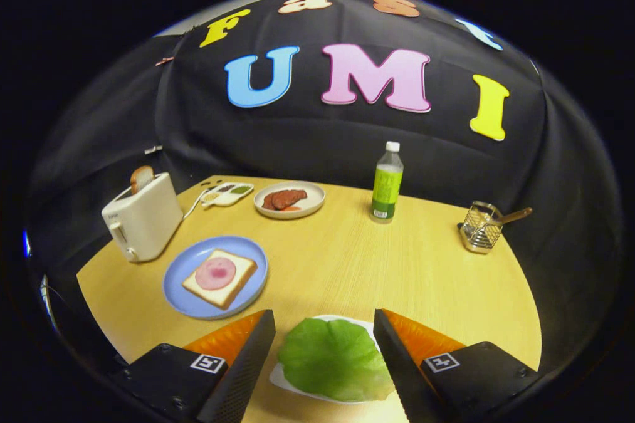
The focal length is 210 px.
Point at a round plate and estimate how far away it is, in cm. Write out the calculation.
Location: (299, 185)
Opposite edges: (254, 203), (324, 196)
Size in pixels = sqrt((324 - 254)^2 + (203 - 196)^2) = 70 px
True size ≈ 20.1 cm
Distance from the camera = focal length * true size / size in pixels = 210 * 20.1 / 70 = 60.3 cm
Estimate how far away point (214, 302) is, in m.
0.254
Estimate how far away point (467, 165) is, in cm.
57.0
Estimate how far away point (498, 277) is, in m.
0.314
